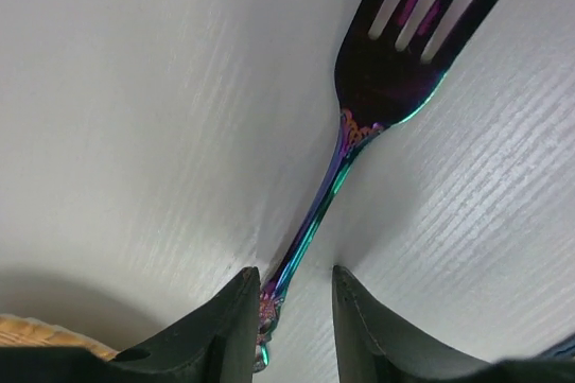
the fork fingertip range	7.4 cm
